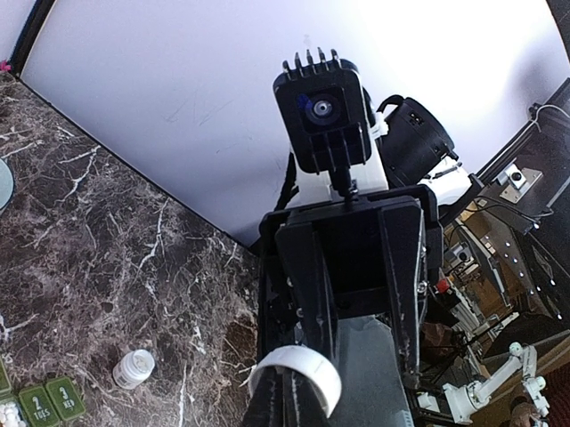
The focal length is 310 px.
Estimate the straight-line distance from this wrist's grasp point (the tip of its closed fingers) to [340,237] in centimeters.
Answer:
8.2

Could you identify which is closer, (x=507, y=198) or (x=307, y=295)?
(x=307, y=295)

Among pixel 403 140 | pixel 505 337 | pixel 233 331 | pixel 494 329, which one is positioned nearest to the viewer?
pixel 403 140

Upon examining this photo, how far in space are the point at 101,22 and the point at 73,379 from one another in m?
0.611

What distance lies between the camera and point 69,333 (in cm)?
26.5

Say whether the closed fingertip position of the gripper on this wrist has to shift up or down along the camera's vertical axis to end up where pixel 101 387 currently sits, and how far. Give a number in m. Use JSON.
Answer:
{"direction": "down", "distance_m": 0.129}

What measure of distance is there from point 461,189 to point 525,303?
2848mm

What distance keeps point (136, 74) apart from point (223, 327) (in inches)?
19.59

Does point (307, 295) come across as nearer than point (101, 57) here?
Yes

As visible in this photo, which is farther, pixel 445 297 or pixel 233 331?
pixel 445 297

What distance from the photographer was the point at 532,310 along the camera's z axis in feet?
6.520

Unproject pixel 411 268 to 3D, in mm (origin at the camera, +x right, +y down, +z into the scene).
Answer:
(55, 22, 116)

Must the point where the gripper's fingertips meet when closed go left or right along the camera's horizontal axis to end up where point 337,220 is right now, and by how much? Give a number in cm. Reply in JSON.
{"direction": "right", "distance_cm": 2.7}

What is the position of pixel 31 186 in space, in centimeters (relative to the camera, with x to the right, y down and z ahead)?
(-35.1, -4.0, 33.7)

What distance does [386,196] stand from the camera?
169mm

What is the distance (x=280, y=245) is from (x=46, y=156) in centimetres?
45.8

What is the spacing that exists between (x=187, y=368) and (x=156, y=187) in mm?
354

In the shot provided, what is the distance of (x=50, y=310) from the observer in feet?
0.864

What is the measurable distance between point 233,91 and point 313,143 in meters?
0.471

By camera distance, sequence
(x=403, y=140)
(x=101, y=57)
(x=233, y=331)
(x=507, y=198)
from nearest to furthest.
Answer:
(x=403, y=140)
(x=233, y=331)
(x=101, y=57)
(x=507, y=198)

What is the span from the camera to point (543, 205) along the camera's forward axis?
0.488m

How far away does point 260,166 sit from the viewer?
2.079 feet

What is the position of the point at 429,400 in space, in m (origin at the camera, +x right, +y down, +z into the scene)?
(0.450, 0.551, 0.712)

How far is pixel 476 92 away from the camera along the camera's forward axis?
0.543 meters

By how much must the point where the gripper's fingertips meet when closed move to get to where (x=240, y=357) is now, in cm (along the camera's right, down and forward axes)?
(-5.8, 16.2, 33.5)

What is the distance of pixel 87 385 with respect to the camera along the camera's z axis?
9.48 inches

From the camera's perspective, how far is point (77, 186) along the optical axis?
407mm
